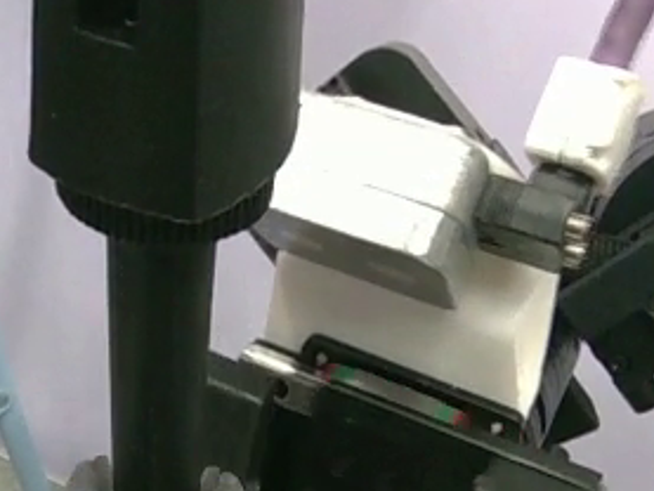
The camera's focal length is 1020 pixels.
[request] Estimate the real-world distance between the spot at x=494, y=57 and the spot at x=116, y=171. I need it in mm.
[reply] The segment joining the spot at x=494, y=57 and the spot at x=116, y=171 has a length of 523 mm.
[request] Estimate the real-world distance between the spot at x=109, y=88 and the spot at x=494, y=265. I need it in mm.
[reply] The segment joining the spot at x=109, y=88 and the spot at x=494, y=265 has a length of 121 mm.
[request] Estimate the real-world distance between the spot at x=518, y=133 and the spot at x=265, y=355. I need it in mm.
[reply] The segment joining the spot at x=518, y=133 and the spot at x=265, y=355 has a length of 406 mm.
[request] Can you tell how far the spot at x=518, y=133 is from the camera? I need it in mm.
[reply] Looking through the camera, the spot at x=518, y=133 is about 596 mm away.
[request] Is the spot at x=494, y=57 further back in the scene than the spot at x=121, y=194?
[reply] yes
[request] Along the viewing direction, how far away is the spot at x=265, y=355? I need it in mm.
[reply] The distance from the camera to the spot at x=265, y=355 comes out to 216 mm.
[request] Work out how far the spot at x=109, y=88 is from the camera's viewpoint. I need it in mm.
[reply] From the viewpoint of this photo, the spot at x=109, y=88 is 85 mm away.
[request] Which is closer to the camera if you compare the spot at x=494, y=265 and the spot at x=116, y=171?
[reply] Between the spot at x=494, y=265 and the spot at x=116, y=171, the one closer to the camera is the spot at x=116, y=171.
